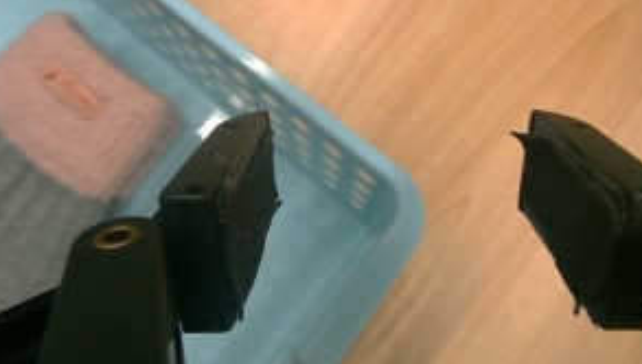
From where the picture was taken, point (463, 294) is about 224mm away.
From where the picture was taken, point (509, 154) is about 238mm away.
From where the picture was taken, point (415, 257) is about 229mm away.
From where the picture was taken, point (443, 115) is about 243mm away.
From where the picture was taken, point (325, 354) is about 146mm away.
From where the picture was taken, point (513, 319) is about 221mm away.
